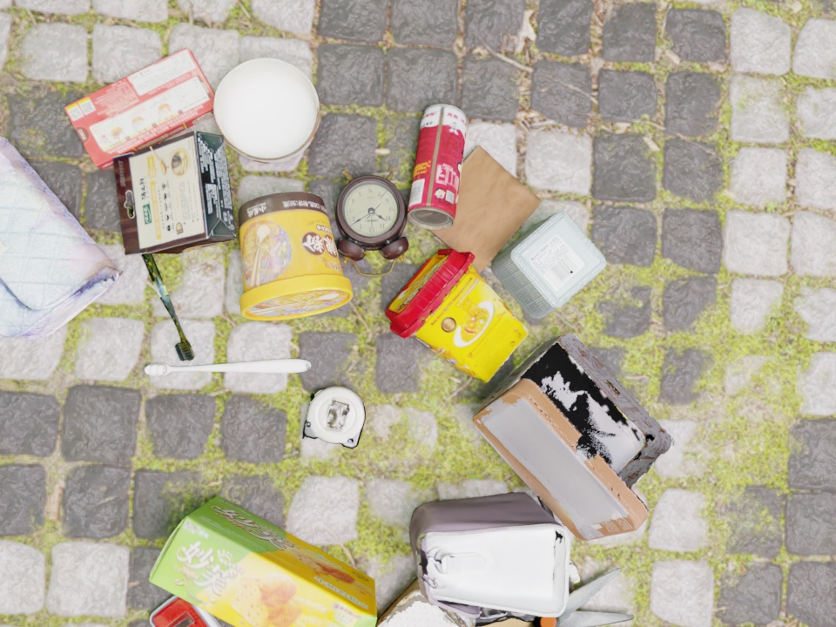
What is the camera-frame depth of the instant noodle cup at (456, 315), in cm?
87.7
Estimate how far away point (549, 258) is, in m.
0.840
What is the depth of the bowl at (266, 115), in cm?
88.8
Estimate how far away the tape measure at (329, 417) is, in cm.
89.0
